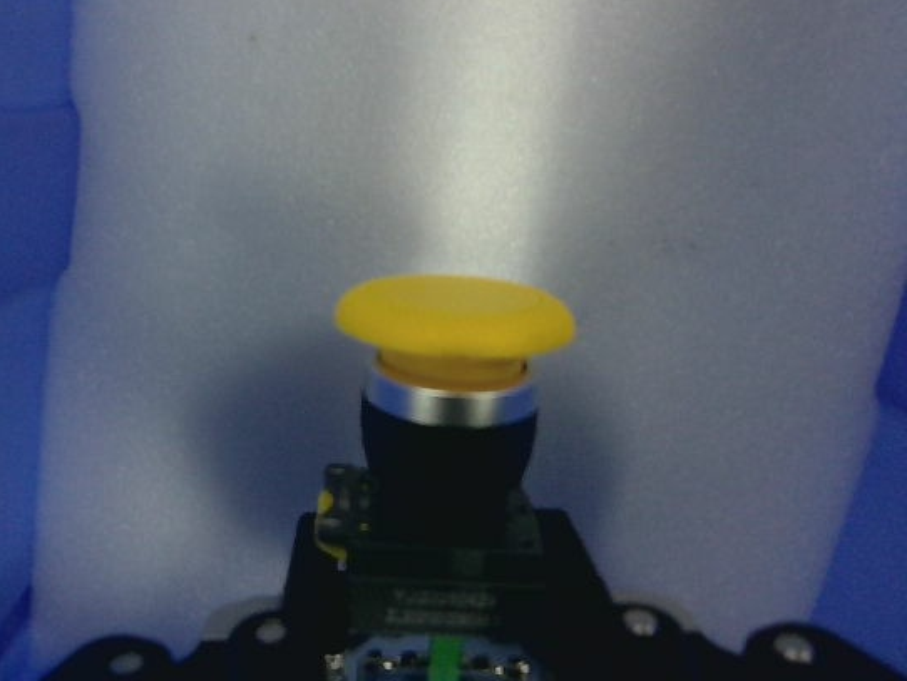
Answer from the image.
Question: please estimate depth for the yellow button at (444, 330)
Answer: 13.2 centimeters

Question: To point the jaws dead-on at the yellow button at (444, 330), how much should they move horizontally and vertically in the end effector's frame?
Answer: 0.0 centimeters right / 5.2 centimeters up

